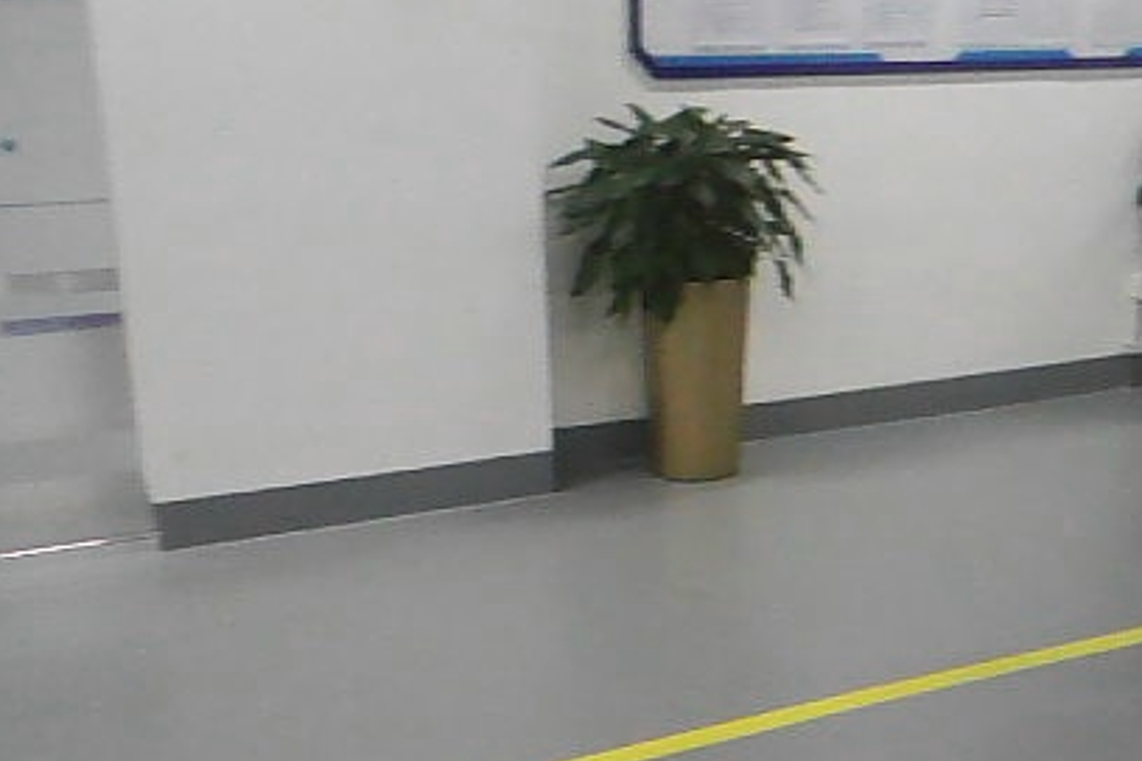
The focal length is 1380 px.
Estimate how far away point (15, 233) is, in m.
3.230
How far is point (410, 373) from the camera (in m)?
3.312
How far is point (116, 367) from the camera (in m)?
3.373
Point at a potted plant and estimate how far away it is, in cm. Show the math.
Pixel: (678, 205)
Opposite edges: (649, 400), (692, 107)
Apparent size = √((692 − 649)² + (400 − 107)²) = 296 px
Actual size ≈ 71.2 cm
Distance = focal length × actual size ÷ apparent size = 1380 × 71.2 ÷ 296 = 331.9 cm
